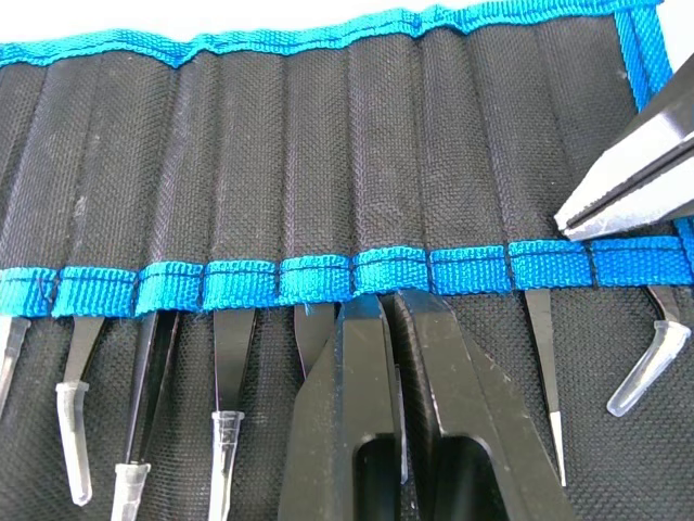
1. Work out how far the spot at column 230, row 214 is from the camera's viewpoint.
11.4 cm
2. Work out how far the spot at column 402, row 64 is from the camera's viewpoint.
12.7 cm
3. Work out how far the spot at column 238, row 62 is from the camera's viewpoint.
13.2 cm
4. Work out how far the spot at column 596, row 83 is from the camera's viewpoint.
12.2 cm
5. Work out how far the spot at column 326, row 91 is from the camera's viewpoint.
12.7 cm
